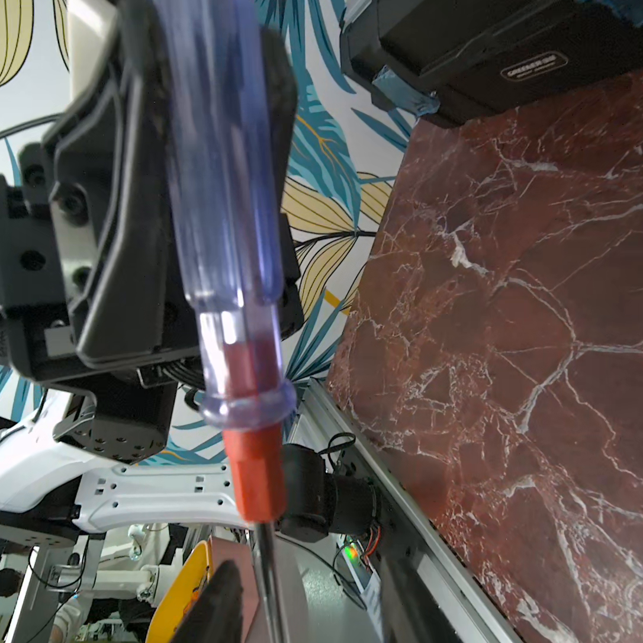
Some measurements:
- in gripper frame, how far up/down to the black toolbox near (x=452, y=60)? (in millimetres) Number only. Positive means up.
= 145
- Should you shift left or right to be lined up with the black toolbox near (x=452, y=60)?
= right
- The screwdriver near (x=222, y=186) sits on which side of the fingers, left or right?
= left
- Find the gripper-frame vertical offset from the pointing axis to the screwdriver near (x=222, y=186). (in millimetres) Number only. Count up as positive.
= 80
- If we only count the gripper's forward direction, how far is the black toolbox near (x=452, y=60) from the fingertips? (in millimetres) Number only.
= 375
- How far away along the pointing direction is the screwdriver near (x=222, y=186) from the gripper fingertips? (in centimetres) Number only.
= 1.7
